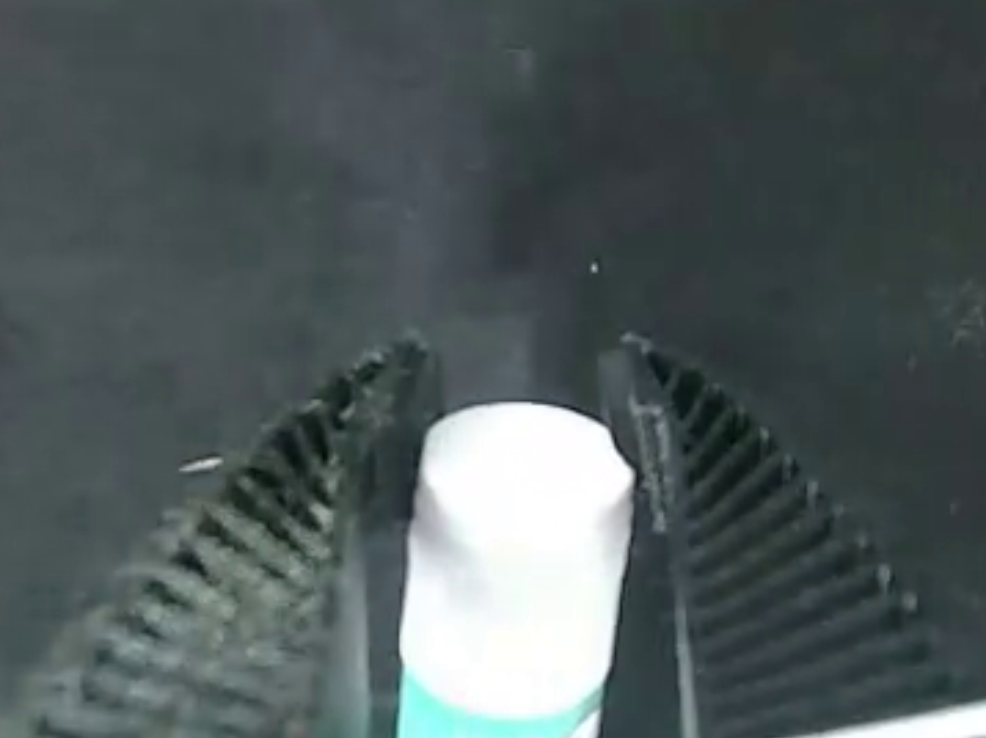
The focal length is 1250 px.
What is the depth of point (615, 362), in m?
0.129
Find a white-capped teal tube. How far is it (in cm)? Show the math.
Pixel: (513, 596)
Edge pixels: (401, 640), (612, 657)
Size in the image = √((612 - 401)² + (657 - 640)²) = 212 px
True size ≈ 2.2 cm
Distance from the camera = focal length · true size / size in the image = 1250 · 2.2 / 212 = 13.0 cm
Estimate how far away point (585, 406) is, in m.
0.143
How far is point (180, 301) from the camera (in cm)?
13.7
